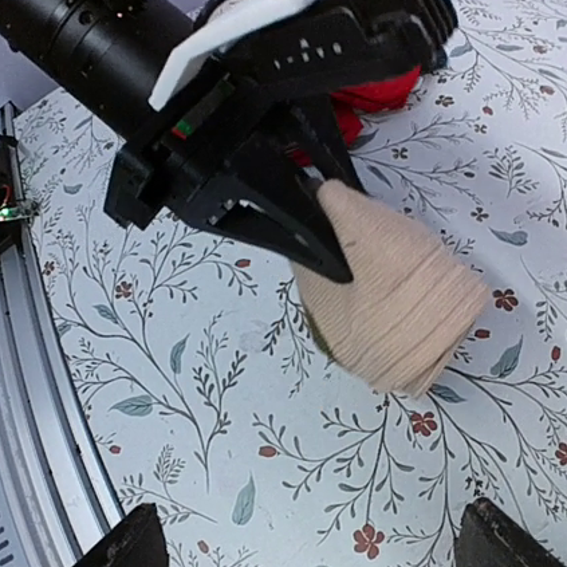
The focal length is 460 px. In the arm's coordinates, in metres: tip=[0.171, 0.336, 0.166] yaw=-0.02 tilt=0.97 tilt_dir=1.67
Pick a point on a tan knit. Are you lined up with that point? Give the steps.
Tan knit: pixel (392, 326)
Spot straight below the gripper: (361, 526)
Offset right in the image: about 0.024 m
Offset up in the image: about 0.074 m
Image right, in the arm's axes = (cos(yaw), sin(yaw)) = (cos(-0.02), sin(-0.02)) = (1.000, -0.020)
Image up, in the arm's axes = (-sin(yaw), cos(yaw)) = (0.020, 1.000)
Move = offset right * image right + offset up * image up = 0.024 * (1.000, -0.020) + 0.074 * (0.020, 1.000) = (0.025, 0.074) m
New position = tip + move = (0.171, 0.336) + (0.025, 0.074) = (0.196, 0.410) m
Distance to move = sqrt(0.025^2 + 0.074^2) = 0.078 m
Lined up (within 0.02 m)? 0.078 >= 0.02, so no
